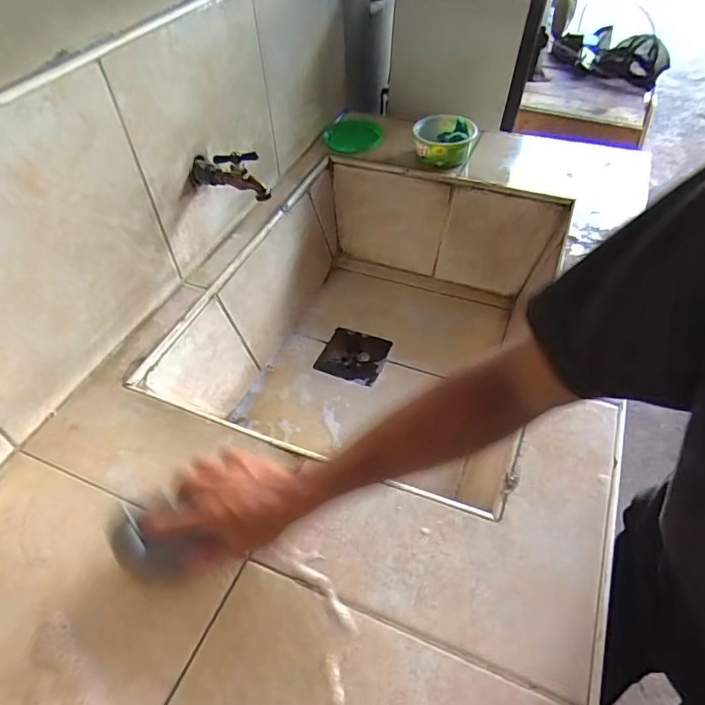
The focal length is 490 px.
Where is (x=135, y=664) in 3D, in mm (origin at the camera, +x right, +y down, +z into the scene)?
(-176, 252, 399)

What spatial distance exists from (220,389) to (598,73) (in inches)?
74.52

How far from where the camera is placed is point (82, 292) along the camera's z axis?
567mm

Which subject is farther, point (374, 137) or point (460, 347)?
point (374, 137)

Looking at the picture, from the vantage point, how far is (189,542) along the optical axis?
0.425 meters

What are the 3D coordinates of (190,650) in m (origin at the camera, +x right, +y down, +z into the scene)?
(-0.133, 0.246, 0.408)

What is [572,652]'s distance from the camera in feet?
1.300

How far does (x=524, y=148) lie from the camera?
0.958 m

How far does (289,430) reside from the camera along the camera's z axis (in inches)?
29.76

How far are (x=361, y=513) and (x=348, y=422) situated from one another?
0.284m

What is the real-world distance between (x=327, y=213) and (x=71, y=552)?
735mm

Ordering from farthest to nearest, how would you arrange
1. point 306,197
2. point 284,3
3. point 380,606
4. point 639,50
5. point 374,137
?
point 639,50 > point 374,137 > point 306,197 > point 284,3 > point 380,606

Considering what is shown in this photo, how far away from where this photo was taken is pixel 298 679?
0.394 m

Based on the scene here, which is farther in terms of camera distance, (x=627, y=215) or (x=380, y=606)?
(x=627, y=215)

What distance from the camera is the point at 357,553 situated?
45.6 cm

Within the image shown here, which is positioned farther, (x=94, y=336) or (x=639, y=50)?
(x=639, y=50)

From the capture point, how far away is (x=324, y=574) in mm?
446

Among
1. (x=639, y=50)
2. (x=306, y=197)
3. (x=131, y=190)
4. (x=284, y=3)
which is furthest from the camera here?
(x=639, y=50)

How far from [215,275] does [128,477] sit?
13.23 inches

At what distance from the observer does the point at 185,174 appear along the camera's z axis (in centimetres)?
67.1

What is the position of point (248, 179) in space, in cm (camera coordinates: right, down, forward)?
(-14.1, -23.6, 67.1)

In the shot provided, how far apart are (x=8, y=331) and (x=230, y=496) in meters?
0.291

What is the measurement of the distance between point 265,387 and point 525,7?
0.989m
